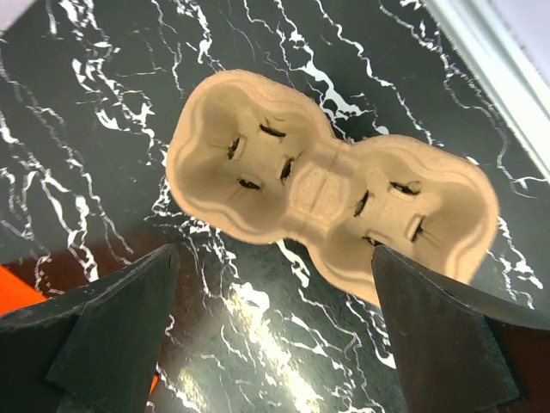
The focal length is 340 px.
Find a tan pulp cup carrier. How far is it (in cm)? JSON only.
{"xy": [259, 167], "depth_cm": 26.7}
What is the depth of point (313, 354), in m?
0.308
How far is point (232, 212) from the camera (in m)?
0.235
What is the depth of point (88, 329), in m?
0.079
